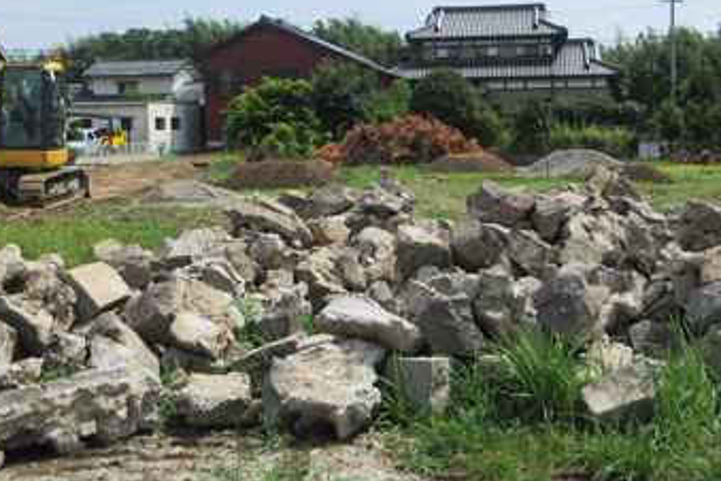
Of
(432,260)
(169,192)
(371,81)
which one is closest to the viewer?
(432,260)

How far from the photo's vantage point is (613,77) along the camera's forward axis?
4034 cm

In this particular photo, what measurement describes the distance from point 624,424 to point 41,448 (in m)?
2.56

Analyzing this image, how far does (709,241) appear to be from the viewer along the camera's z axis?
18.1 feet

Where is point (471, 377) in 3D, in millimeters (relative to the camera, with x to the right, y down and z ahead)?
(527, 652, 4056)

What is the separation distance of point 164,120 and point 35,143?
29868mm

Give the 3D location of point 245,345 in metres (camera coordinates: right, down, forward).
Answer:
(-0.64, 0.59, 4.86)

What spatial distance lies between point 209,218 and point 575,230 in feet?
18.0

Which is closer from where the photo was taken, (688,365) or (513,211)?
(688,365)

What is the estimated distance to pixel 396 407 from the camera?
401 centimetres

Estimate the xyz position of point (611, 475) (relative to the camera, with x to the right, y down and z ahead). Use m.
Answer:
(0.99, 0.92, 3.32)

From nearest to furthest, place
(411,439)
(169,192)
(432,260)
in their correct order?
(411,439) → (432,260) → (169,192)

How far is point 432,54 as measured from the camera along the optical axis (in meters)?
42.0

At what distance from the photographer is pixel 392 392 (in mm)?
4105

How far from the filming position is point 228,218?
713 cm

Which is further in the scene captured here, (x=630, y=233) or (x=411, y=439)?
(x=630, y=233)

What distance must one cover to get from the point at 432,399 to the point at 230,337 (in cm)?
134

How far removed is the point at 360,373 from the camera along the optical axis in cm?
402

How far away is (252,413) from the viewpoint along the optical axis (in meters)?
4.06

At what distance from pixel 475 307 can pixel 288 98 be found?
26.6m

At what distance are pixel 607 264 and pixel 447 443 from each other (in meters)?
2.31

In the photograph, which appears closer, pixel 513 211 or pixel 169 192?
pixel 513 211

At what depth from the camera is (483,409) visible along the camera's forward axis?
386 cm
